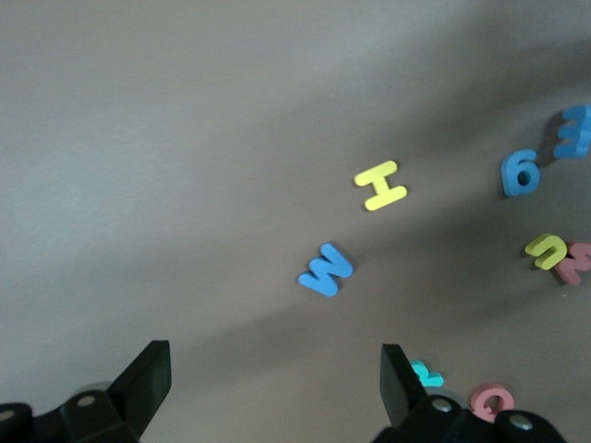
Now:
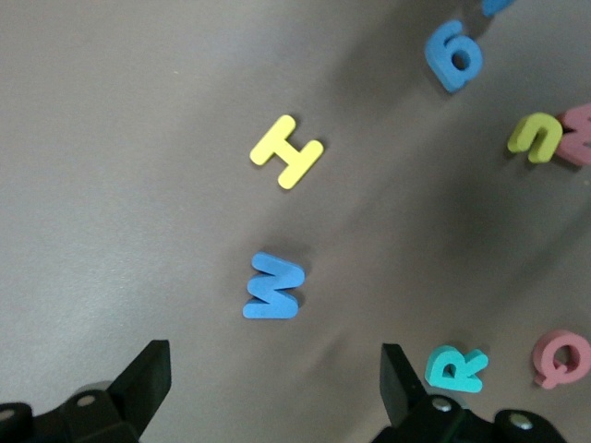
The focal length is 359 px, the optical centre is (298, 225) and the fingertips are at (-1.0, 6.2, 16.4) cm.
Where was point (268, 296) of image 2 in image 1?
[320, 275]
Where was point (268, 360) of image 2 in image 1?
[297, 318]
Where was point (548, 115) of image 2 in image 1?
[561, 240]
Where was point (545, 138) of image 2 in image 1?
[552, 254]
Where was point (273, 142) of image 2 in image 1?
[375, 175]
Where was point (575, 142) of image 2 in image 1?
[570, 266]
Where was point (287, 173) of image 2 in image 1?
[374, 200]
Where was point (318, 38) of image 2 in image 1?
[437, 119]
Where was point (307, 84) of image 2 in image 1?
[416, 146]
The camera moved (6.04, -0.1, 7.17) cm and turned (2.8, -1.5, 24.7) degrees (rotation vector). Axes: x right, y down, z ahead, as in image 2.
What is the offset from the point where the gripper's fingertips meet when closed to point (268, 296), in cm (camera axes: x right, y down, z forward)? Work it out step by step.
Same point in image 1: (320, 275)
Lens distortion: small
With the camera's turn undone = (320, 275) rotated by (-2.8, 1.5, -24.7) degrees = (352, 277)
Disparity in x = 352 - 268 = 84 px
Pixels from centre = 352 - 298 = 54 px
Depth = (focal length * move right - pixels from centre * move ahead) / disparity = (359 * 6.04 - 54 * 7.17) / 84 = (2168.36 - 387.18) / 84 = 1781.18 / 84 = 21.2 cm
Right of the camera = (x - centre x) * depth / focal length = (268 - 298) * 21.2 / 359 = -1.8 cm
Down from the camera = (y - centre y) * depth / focal length = (296 - 225) * 21.2 / 359 = 4.2 cm
From the fingertips = (right, down, depth) - fingertips = (-1.8, 4.2, 21.2) - (-1.0, 6.2, 16.4) = (-0.8, -2.0, 4.8) cm
Between the fingers? no
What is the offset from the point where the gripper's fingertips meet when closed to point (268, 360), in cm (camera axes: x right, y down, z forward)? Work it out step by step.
Same point in image 1: (297, 318)
Lens distortion: small
With the camera's turn undone = (297, 318) rotated by (-2.8, 1.5, -24.7) degrees = (349, 326)
Disparity in x = 349 - 268 = 81 px
Pixels from centre = 349 - 298 = 51 px
Depth = (focal length * move right - pixels from centre * move ahead) / disparity = (359 * 6.04 - 51 * 7.17) / 81 = (2168.36 - 365.67) / 81 = 1802.69 / 81 = 22.3 cm
Right of the camera = (x - centre x) * depth / focal length = (268 - 298) * 22.3 / 359 = -1.9 cm
Down from the camera = (y - centre y) * depth / focal length = (360 - 225) * 22.3 / 359 = 8.4 cm
From the fingertips = (right, down, depth) - fingertips = (-1.9, 8.4, 22.3) - (-1.0, 6.2, 16.4) = (-0.9, 2.2, 5.9) cm
Between the fingers? no
